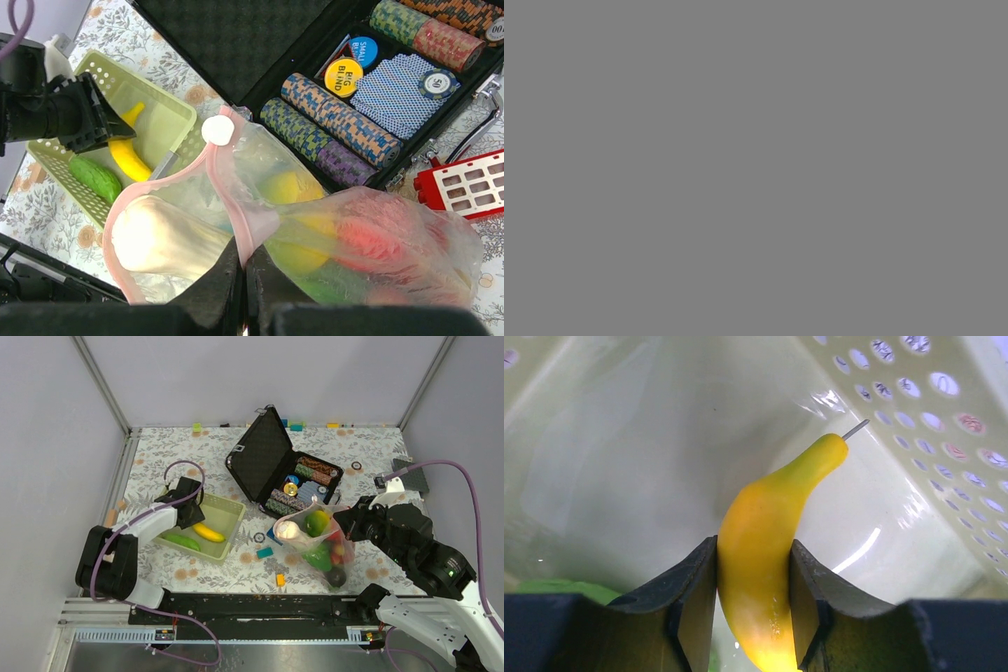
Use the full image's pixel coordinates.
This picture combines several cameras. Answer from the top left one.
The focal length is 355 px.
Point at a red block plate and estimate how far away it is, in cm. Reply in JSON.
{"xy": [479, 184], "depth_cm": 36.1}
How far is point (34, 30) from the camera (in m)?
0.780
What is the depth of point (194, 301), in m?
0.081
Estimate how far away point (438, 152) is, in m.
0.414
